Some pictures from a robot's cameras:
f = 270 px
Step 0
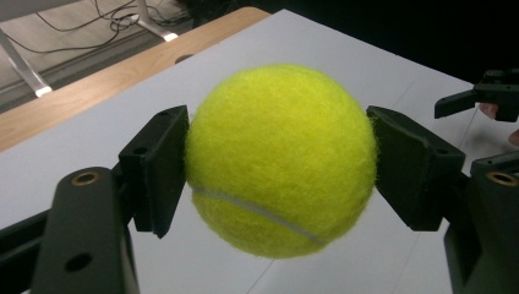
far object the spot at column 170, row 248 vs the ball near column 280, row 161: The spot at column 170, row 248
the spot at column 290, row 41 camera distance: 480 mm
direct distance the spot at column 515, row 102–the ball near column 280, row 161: 328 mm
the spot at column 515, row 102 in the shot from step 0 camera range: 273 mm
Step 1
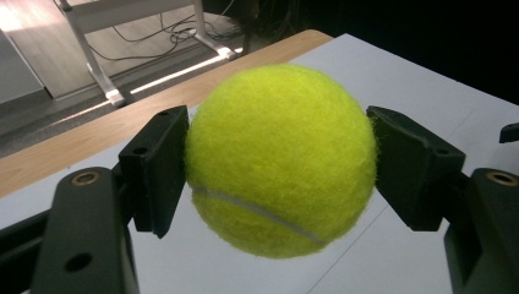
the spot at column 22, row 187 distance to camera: 341 mm
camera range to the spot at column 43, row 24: 2170 mm
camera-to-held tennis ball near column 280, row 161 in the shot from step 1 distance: 80 mm
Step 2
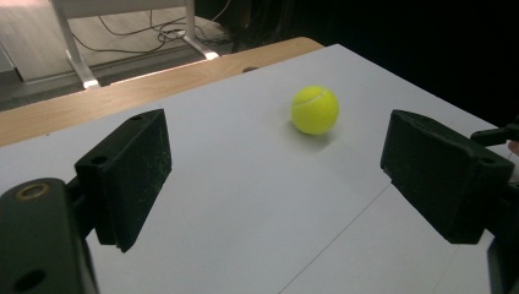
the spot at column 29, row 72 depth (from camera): 1454 mm
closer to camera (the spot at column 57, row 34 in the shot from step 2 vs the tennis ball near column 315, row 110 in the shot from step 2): The tennis ball near column 315, row 110 in the shot from step 2
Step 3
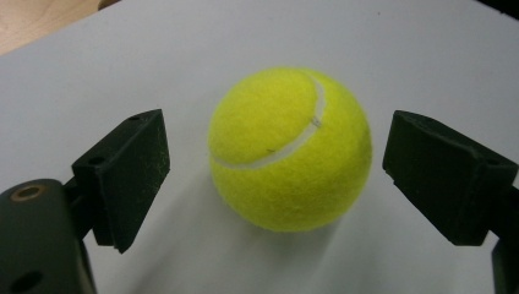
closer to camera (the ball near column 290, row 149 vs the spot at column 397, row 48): The ball near column 290, row 149
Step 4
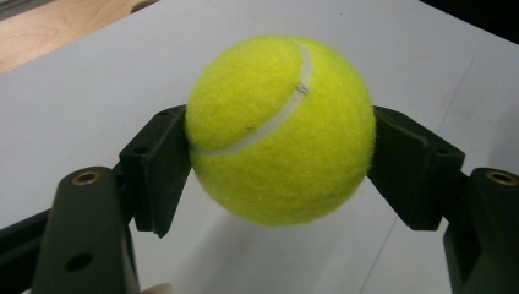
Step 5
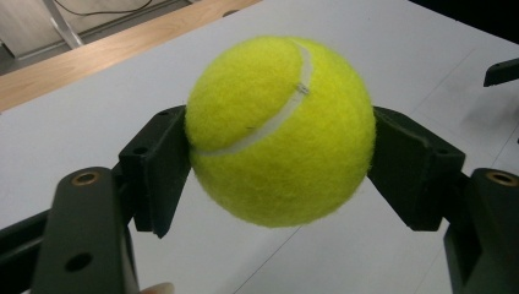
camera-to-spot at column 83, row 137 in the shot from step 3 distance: 135 mm
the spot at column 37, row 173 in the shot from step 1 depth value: 357 mm
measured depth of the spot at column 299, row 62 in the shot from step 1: 523 mm
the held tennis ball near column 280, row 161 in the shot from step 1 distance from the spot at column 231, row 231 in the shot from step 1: 31 mm
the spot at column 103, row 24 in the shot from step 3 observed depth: 178 mm
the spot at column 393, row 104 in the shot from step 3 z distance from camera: 184 mm
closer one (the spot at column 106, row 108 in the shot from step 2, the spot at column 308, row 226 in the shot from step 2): The spot at column 308, row 226 in the shot from step 2
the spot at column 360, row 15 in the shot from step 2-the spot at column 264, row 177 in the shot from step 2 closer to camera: The spot at column 264, row 177 in the shot from step 2
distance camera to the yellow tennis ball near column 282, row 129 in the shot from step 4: 78 mm
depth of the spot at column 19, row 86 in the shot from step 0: 1360 mm
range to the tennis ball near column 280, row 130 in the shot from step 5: 77 mm
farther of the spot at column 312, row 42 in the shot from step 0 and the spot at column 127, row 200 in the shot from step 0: The spot at column 312, row 42 in the shot from step 0
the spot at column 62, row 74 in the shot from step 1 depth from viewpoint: 1669 mm
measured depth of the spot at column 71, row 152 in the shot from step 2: 298 mm
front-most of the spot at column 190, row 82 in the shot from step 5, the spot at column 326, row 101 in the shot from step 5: The spot at column 326, row 101 in the shot from step 5
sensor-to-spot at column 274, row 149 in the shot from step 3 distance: 82 mm
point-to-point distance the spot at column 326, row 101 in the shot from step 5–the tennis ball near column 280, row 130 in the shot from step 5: 16 mm
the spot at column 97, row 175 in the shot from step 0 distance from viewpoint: 73 mm
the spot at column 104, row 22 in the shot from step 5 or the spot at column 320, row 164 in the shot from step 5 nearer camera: The spot at column 320, row 164 in the shot from step 5
